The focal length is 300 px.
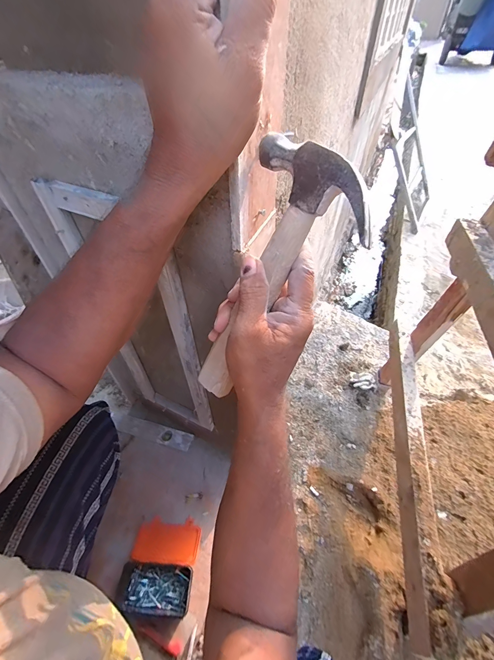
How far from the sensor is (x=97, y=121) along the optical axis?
288 mm

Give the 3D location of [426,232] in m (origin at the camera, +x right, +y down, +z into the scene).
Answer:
(1.130, -0.611, 1.872)

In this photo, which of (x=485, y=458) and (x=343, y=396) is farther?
(x=343, y=396)

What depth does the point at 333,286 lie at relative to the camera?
2088 millimetres

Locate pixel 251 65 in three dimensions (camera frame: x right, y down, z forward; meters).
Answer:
(0.002, -0.153, 0.172)

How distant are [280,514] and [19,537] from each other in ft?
1.250

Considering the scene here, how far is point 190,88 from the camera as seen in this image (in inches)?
6.82

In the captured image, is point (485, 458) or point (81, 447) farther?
point (485, 458)

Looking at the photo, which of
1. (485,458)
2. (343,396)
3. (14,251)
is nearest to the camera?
(14,251)

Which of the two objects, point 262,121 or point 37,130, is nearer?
point 262,121

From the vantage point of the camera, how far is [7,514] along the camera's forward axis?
412 mm

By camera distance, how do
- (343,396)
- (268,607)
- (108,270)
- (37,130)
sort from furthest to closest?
1. (343,396)
2. (37,130)
3. (268,607)
4. (108,270)

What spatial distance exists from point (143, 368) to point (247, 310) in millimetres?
478

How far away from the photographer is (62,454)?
0.467m

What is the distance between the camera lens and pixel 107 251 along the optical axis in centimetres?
23.2

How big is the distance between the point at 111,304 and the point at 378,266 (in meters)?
2.386

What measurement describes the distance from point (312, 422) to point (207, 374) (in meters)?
0.700

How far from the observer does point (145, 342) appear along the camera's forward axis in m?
0.580

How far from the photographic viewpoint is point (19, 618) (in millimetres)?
207

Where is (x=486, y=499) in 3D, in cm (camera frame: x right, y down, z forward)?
(52.0, 36.8, 64.6)

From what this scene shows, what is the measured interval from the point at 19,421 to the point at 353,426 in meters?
0.880

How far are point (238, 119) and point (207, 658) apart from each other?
0.458 metres

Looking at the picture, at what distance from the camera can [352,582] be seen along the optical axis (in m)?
0.601
